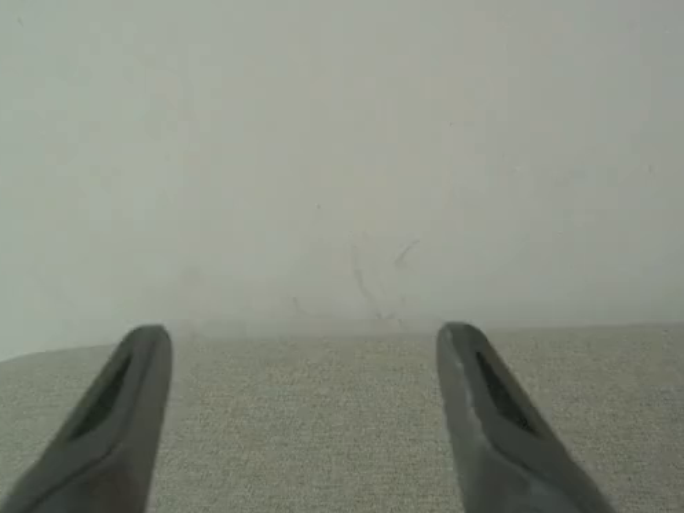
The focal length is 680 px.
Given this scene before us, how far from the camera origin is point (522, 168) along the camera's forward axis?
46.3cm

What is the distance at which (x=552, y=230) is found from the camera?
0.481m

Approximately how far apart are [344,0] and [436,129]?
10.4cm

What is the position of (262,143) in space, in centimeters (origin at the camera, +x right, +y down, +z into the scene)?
(-5.8, -8.0, 47.8)

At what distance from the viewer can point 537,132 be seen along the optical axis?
1.473 ft

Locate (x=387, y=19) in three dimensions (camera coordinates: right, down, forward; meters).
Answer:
(0.028, -0.150, 0.427)

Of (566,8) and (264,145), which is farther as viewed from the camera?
(264,145)

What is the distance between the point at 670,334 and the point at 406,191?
0.196m

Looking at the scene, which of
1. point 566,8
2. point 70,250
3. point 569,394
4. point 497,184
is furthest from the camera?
point 70,250

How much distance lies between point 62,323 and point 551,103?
0.433 metres

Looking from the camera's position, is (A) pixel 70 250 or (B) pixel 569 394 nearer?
(B) pixel 569 394

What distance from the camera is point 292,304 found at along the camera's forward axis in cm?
54.2

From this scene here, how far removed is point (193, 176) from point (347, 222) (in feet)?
0.390

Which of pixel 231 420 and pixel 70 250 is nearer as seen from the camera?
pixel 231 420

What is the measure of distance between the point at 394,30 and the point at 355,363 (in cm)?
21.2

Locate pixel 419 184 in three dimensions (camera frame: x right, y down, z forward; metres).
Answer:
(0.053, -0.050, 0.478)

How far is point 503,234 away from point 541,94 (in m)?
0.104

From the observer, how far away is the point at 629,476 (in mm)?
266

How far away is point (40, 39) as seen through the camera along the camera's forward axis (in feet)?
1.510

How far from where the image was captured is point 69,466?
0.252ft

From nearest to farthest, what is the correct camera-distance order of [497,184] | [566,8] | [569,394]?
1. [569,394]
2. [566,8]
3. [497,184]

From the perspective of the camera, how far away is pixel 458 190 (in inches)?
18.73

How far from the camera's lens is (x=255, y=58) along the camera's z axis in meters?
0.449
